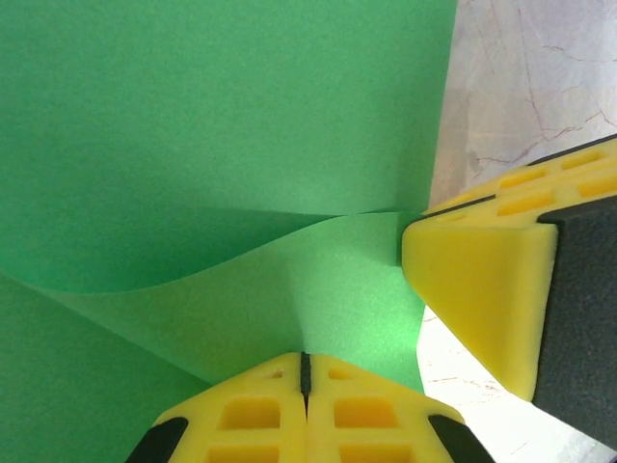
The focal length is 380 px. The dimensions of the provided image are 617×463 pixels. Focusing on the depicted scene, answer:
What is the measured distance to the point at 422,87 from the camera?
0.299ft

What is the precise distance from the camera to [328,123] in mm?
80

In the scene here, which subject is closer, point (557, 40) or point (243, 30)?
point (243, 30)

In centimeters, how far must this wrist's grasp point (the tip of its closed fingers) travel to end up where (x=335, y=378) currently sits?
1.8

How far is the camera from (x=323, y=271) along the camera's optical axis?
0.292ft

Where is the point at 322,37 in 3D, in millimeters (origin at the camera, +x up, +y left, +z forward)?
(39, -4, 75)

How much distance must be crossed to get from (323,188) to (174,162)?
0.032 metres

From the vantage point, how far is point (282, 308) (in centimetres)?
8.6

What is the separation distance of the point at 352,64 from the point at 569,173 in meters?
0.052

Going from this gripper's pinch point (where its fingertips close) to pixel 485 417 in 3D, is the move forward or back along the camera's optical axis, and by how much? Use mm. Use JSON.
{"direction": "forward", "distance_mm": 63}

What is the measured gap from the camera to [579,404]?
65 mm

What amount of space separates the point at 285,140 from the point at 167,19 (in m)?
0.029

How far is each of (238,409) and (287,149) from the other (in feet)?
0.169

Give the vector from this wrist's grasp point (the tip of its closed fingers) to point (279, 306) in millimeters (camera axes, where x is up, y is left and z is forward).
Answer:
(19, 6, -8)

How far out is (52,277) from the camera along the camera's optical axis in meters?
0.061

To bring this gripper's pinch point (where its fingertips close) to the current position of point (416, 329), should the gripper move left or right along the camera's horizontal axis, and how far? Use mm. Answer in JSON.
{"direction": "right", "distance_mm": 34}

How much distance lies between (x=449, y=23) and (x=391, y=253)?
0.058 metres

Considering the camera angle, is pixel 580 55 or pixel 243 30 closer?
pixel 243 30

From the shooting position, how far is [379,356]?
0.358ft

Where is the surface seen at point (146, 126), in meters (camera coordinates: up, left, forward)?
(0.018, 0.026, 0.063)

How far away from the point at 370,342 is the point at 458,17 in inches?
3.40

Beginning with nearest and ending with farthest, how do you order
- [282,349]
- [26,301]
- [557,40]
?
[26,301]
[282,349]
[557,40]

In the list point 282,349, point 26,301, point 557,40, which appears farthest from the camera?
point 557,40

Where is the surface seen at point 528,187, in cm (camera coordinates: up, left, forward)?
(1.0, -5.0, 8.2)

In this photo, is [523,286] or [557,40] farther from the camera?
[557,40]

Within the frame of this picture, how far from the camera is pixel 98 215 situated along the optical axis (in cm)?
6.2

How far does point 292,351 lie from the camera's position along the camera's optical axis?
0.091 metres
